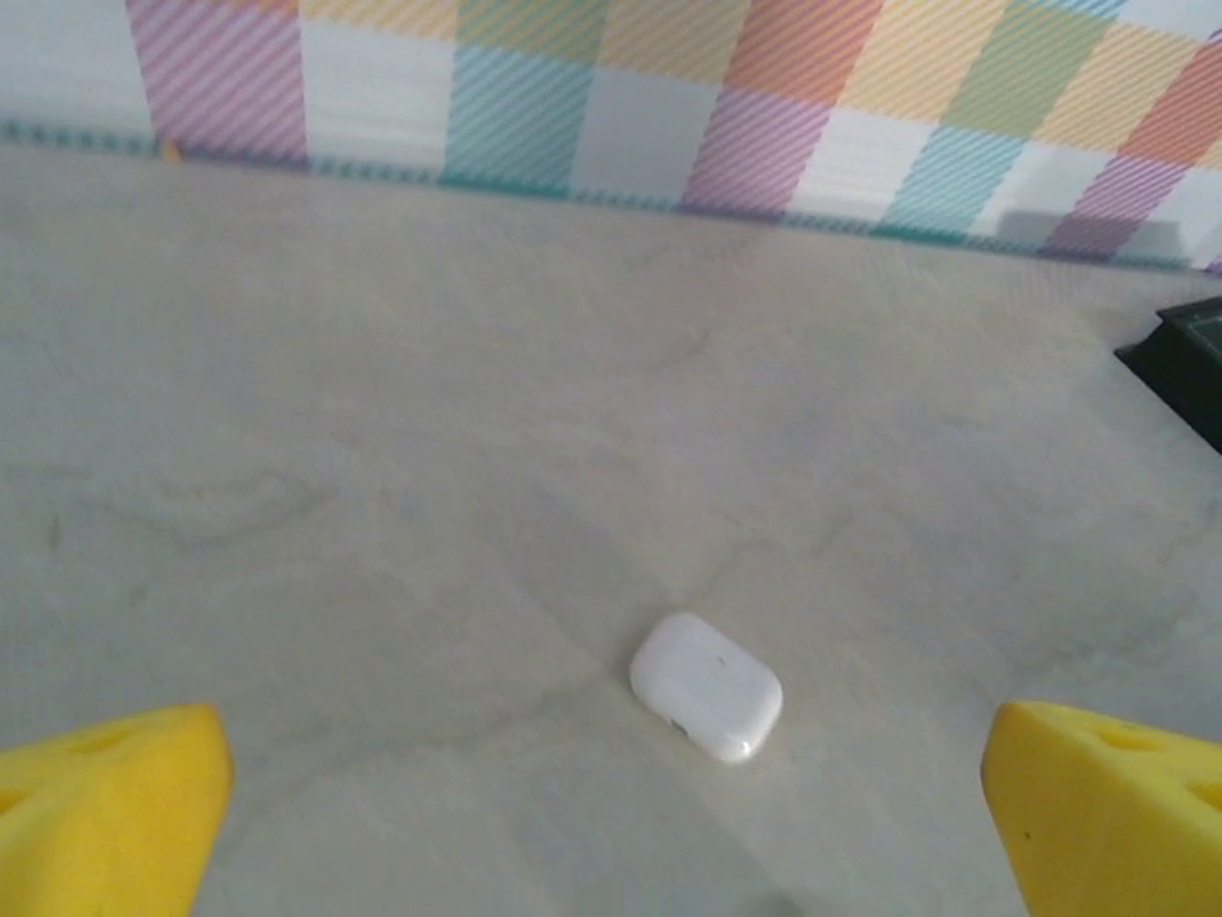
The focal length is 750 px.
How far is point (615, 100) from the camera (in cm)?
49.2
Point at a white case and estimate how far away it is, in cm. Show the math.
Location: (707, 684)
Edge pixels: (644, 640), (769, 734)
Apparent size = √((769 − 644)² + (734 − 640)²) = 156 px
Actual size ≈ 6.1 cm
Depth = focal length × actual size / apparent size = 750 × 6.1 / 156 = 29.3 cm
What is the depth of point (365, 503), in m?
0.332
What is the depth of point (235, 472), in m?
0.325
